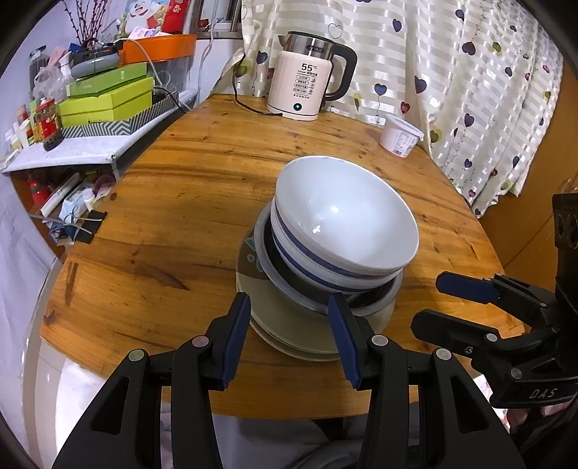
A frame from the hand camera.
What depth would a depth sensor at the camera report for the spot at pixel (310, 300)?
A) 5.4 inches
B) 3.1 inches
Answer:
A)
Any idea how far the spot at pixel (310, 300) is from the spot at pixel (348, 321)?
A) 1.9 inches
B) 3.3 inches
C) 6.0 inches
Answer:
A)
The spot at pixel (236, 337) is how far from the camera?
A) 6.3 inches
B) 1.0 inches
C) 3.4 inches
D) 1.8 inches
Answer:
C)
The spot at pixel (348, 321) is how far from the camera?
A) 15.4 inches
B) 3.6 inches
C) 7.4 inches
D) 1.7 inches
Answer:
B)
